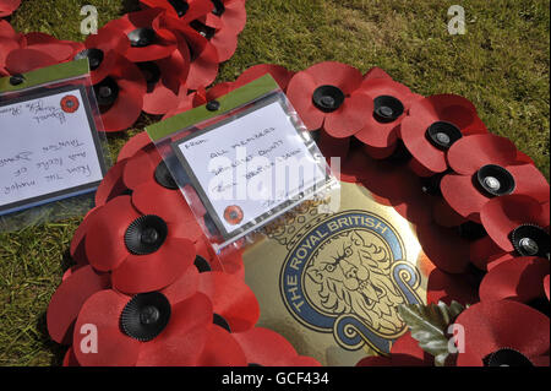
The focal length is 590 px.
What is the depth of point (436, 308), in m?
0.362
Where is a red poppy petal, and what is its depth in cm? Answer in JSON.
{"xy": [154, 267], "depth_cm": 37.0}
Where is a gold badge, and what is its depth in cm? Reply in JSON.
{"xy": [337, 277], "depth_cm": 40.4}
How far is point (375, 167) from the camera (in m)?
0.451
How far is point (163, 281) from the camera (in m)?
0.365
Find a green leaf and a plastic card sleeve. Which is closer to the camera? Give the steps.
Green leaf: pixel (431, 326), depth ≈ 35.6 cm
Plastic card sleeve: pixel (243, 161), depth ≈ 42.0 cm
Comparison: 35.6 < 42.0
Answer: green leaf
